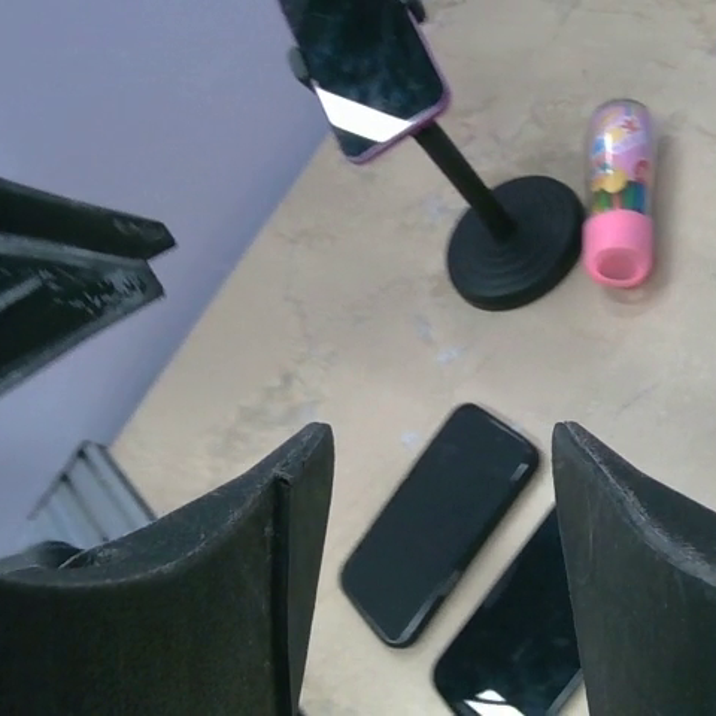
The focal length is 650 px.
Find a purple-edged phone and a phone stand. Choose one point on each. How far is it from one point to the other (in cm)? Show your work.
Purple-edged phone: pixel (378, 82), depth ≈ 36.3 cm
Phone stand: pixel (513, 252), depth ≈ 46.4 cm
Difference in the image plane ≈ 11.6 cm
Depth difference = 46.4 - 36.3 = 10.1 cm
Distance = sqrt(difference in the image plane^2 + depth difference^2) = sqrt(11.6^2 + 10.1^2) = 15.4 cm
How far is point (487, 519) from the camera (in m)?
0.39
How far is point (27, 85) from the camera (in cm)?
53.6
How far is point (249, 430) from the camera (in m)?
0.56
